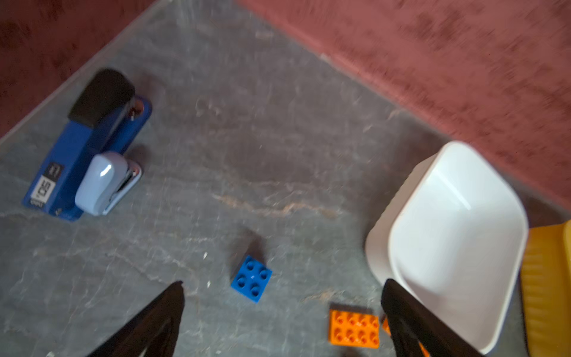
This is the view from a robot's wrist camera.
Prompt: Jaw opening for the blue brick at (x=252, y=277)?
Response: 3.2 centimeters

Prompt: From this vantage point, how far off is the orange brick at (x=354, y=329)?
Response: 24.3 centimeters

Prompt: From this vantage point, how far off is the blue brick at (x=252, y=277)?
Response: 20.6 centimeters

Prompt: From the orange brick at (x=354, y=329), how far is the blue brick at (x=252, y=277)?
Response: 14.4 centimeters

